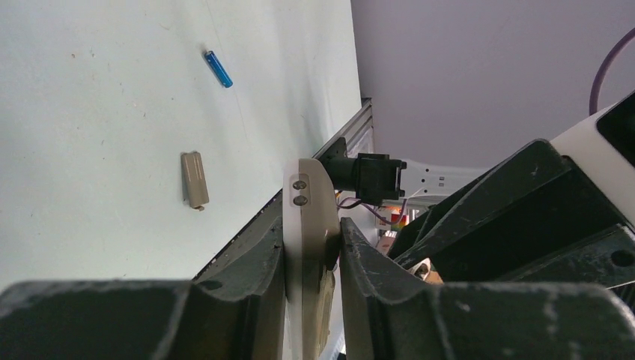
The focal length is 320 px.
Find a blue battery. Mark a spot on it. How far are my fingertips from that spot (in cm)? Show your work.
Where the fingertips would meet: pixel (316, 221), depth ≈ 14.9 cm
Blue battery: pixel (210, 56), depth ≈ 34.4 cm
Ahead = object depth - fingertip depth = 34.4 - 14.9 = 19.5 cm
Right of the fingertips ≈ -11.5 cm
Down from the fingertips ≈ -15.2 cm
Straight-line distance = sqrt(ahead^2 + right^2 + down^2) = sqrt(19.5^2 + (-11.5)^2 + (-15.2)^2) = 27.3 cm
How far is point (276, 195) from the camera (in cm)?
49.3
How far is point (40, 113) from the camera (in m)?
0.22
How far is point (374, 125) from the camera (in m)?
0.86
